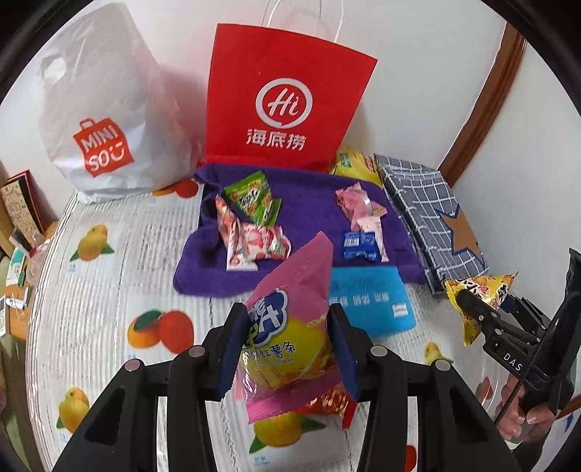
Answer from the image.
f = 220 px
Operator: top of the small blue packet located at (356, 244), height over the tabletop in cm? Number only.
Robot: 3.3
